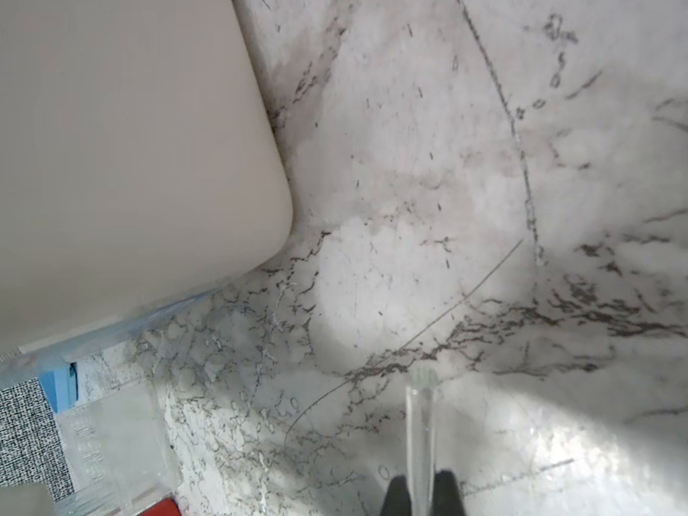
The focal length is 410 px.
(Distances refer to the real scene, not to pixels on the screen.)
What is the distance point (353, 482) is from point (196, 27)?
165 millimetres

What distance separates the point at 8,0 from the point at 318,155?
0.261 ft

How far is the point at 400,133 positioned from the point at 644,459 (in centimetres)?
9.9

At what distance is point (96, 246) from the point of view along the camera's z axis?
0.12 metres

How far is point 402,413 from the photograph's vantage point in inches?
5.45

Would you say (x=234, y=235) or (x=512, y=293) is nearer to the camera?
(x=512, y=293)

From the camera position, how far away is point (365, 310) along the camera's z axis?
0.14 meters

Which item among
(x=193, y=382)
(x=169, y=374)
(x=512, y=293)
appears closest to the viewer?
(x=512, y=293)

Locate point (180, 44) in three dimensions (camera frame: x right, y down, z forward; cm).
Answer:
(-4.9, -6.2, 13.9)

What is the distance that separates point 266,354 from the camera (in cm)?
19.9

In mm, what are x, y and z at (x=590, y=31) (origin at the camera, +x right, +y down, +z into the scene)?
(51, -44, 78)

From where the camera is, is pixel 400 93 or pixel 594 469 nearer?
pixel 594 469

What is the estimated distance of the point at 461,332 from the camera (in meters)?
0.11

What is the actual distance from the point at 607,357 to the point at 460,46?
0.259ft

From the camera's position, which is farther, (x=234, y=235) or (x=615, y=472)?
(x=234, y=235)

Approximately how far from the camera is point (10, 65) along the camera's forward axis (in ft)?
0.35

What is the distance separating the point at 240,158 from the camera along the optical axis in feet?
0.47

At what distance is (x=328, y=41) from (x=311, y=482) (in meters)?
0.17

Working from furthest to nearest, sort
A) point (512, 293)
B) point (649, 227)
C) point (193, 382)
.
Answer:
point (193, 382) > point (512, 293) > point (649, 227)

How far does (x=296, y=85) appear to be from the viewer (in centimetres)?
14.9

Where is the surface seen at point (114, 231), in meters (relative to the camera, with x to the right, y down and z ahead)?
(-0.057, -0.006, 0.118)

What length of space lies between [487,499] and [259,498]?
0.508 feet

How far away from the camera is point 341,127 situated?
0.14 metres
